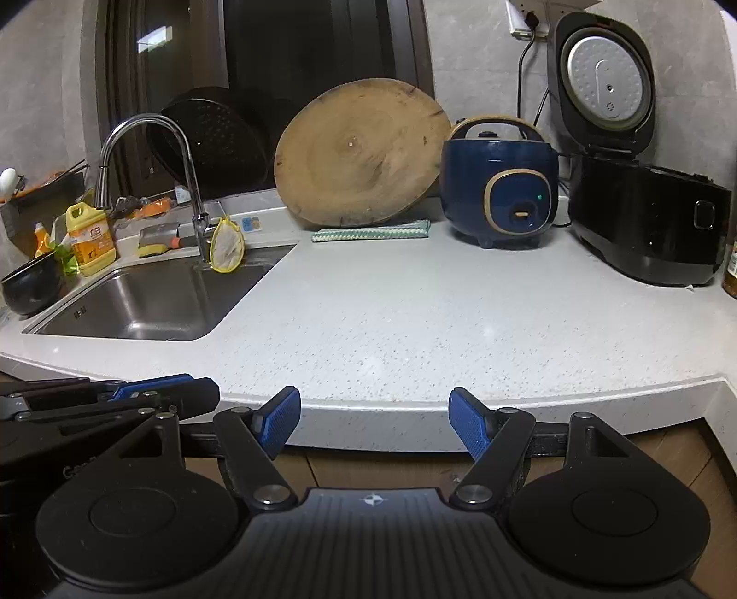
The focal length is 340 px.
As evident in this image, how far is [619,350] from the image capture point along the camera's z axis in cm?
28.0

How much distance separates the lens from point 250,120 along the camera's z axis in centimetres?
63.1

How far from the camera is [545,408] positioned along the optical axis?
241 mm

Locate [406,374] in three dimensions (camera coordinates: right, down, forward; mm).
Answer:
(29, 53, 296)

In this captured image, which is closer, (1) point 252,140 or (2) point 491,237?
(2) point 491,237

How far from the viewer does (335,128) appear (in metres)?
0.663

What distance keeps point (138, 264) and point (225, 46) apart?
2.205 feet

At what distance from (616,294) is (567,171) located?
41.6 cm

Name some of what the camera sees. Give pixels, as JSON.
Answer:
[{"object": "crumpled green wrapper", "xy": [66, 263]}]

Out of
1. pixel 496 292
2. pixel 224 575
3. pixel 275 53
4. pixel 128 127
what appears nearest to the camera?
pixel 224 575

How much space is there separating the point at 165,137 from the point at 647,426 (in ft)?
3.397

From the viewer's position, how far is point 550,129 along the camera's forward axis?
61.3 centimetres

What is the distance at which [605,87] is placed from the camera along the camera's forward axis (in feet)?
1.527

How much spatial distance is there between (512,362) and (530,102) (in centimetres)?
62.7

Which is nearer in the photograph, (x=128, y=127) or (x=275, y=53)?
(x=128, y=127)

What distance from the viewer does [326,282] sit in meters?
0.496

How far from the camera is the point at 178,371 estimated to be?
0.327 metres

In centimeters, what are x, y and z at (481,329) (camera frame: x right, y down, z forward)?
(11.2, 1.7, 34.6)
